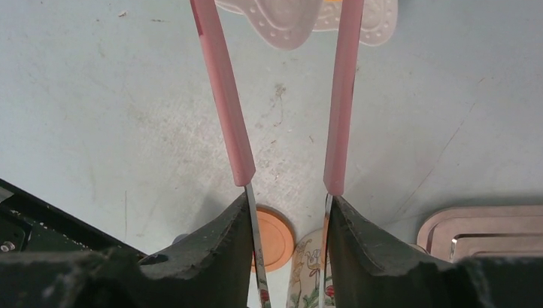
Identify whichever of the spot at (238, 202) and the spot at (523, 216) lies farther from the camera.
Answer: the spot at (523, 216)
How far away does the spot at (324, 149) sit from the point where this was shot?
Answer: about 31.7 centimeters
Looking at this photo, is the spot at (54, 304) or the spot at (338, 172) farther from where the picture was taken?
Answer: the spot at (338, 172)
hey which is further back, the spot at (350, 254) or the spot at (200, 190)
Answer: the spot at (200, 190)
